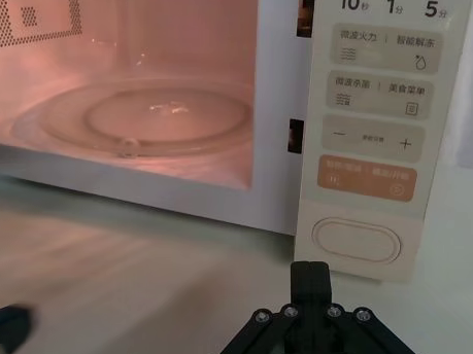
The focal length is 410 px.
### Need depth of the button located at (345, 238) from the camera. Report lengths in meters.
Its depth is about 0.263 m.

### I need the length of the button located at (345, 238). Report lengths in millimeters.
About 57 mm.

